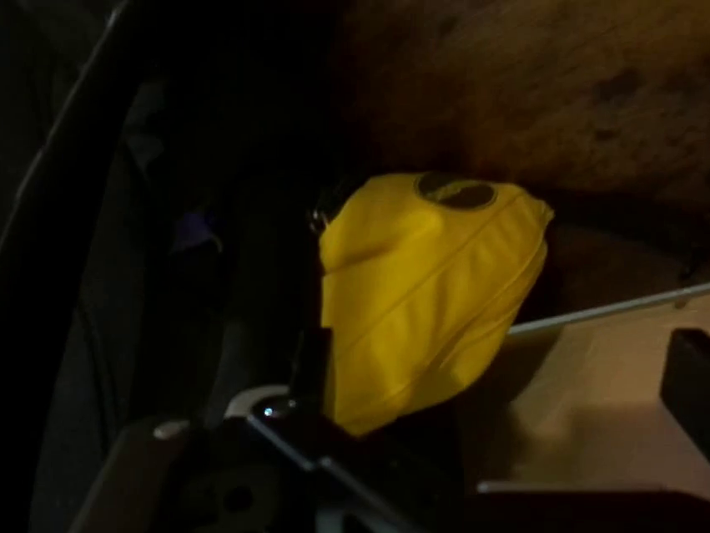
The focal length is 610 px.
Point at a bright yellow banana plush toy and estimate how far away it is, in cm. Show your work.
Position in the image: (434, 247)
Endpoints: (434, 173), (441, 401)
Span in pixels = √((441 - 434)² + (401 - 173)²) = 228 px
Physical span ≈ 10.1 cm
Distance from the camera = focal length × physical span / span in pixels = 610 × 10.1 / 228 = 27.0 cm
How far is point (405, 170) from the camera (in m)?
0.344
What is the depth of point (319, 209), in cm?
27.1
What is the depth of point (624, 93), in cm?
28.0
